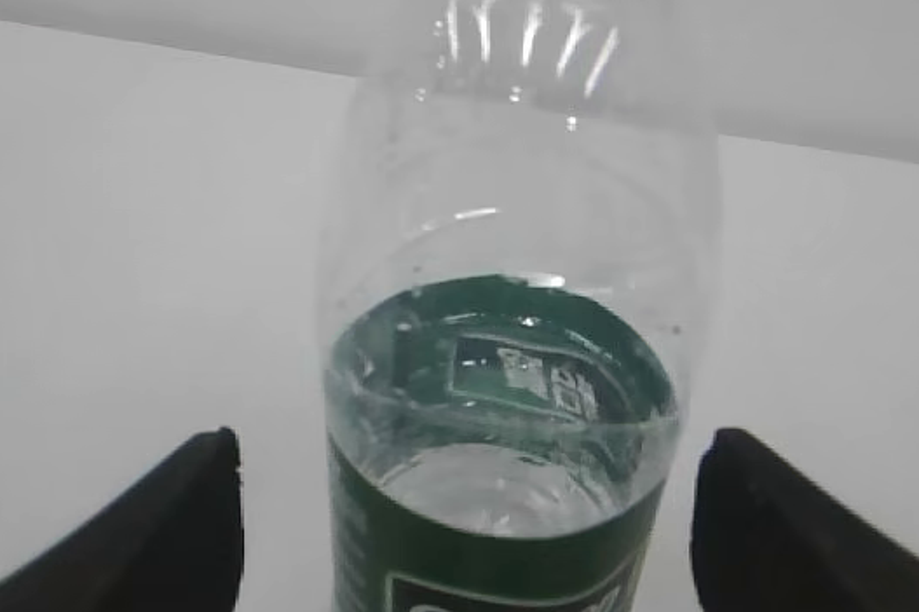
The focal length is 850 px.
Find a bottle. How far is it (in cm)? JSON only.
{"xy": [524, 217], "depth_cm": 34.4}
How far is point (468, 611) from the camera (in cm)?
13.0
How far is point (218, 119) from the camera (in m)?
0.398
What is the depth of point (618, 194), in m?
0.361
